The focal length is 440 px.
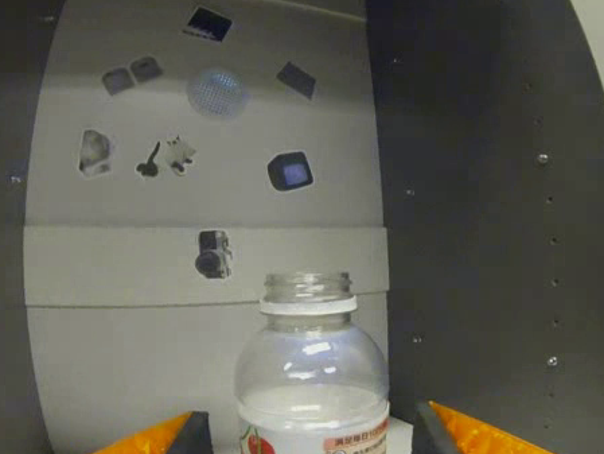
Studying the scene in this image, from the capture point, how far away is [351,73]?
45.5cm

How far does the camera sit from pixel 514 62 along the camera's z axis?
0.277 metres

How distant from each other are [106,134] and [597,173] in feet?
1.242

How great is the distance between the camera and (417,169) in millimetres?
392

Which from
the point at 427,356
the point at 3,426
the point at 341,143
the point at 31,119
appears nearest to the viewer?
the point at 3,426

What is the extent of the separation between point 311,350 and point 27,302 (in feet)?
0.874

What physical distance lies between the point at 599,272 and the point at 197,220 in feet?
1.022

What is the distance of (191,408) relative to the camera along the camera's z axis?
336mm

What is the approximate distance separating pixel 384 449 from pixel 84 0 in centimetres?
48.0

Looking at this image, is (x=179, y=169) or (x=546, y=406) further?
(x=179, y=169)

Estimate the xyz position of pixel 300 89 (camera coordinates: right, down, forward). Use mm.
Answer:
(-1, -162, 426)

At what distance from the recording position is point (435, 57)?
0.363m

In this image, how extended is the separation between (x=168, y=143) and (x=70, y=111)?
0.098m

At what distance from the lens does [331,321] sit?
161mm

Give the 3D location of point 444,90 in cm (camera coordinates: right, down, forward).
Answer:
(12.8, -13.8, 35.4)

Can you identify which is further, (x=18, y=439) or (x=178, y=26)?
(x=178, y=26)

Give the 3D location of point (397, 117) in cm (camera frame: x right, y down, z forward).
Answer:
(9.8, -12.7, 42.1)

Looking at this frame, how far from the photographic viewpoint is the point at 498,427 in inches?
11.10

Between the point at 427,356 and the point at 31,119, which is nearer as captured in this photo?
the point at 31,119

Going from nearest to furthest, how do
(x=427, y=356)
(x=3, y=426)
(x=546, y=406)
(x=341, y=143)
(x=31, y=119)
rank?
(x=3, y=426) → (x=546, y=406) → (x=31, y=119) → (x=427, y=356) → (x=341, y=143)

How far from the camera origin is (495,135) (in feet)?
0.994

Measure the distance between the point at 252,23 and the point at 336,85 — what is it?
0.121 metres

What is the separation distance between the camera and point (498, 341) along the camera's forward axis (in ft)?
0.968
